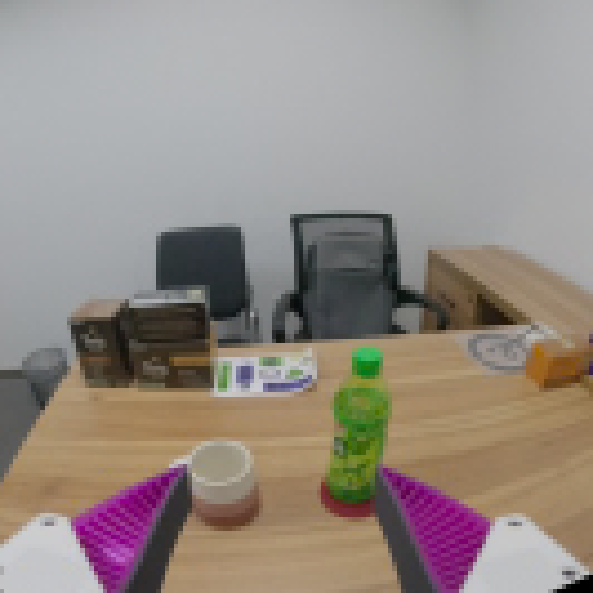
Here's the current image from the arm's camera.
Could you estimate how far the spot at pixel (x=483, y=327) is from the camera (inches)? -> 50.3
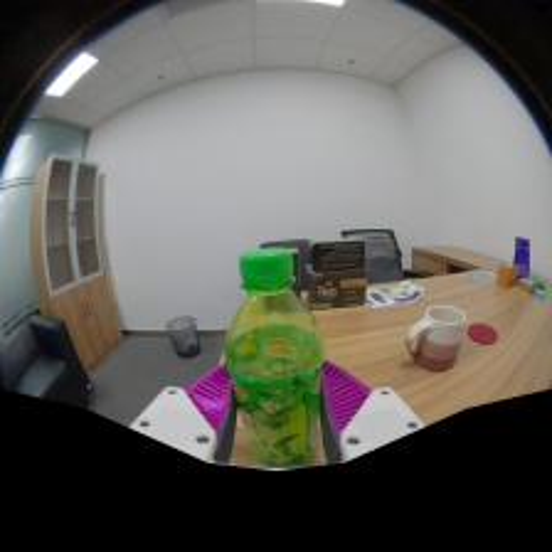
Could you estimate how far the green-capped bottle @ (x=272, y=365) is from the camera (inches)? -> 3.9
